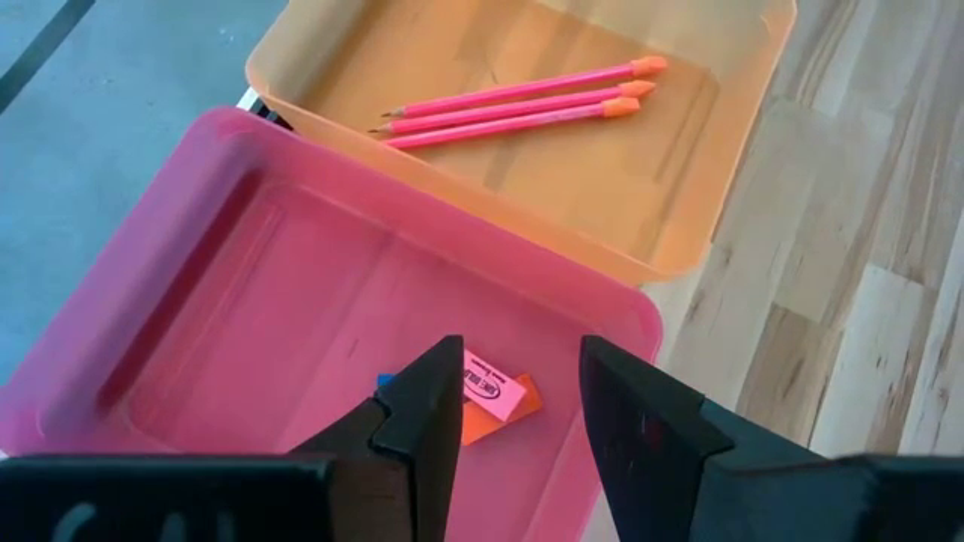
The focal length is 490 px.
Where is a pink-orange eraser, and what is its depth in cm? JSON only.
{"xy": [479, 423], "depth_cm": 26.2}
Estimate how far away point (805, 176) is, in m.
0.308
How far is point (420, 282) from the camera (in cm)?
29.2
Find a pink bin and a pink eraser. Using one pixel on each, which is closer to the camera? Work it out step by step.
Pink bin: pixel (289, 271), depth ≈ 29.4 cm
Pink eraser: pixel (493, 390), depth ≈ 26.0 cm
Depths: 26.0 < 29.4
Closer to the camera: pink eraser
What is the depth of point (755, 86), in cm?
26.6
